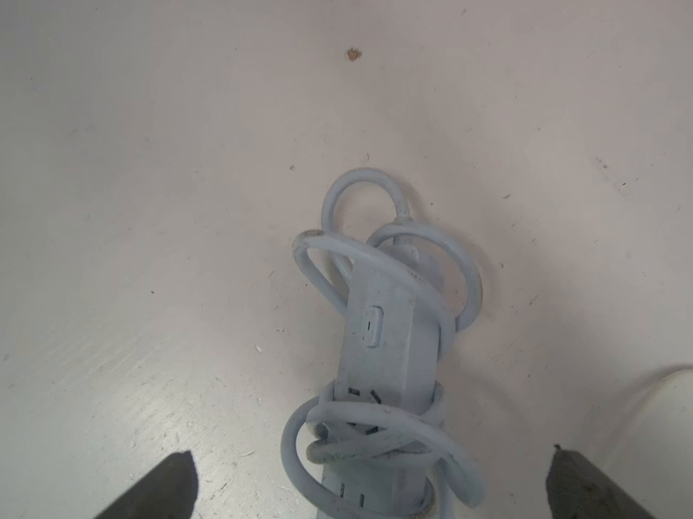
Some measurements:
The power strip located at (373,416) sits 2 inches from the gripper's fingertips.
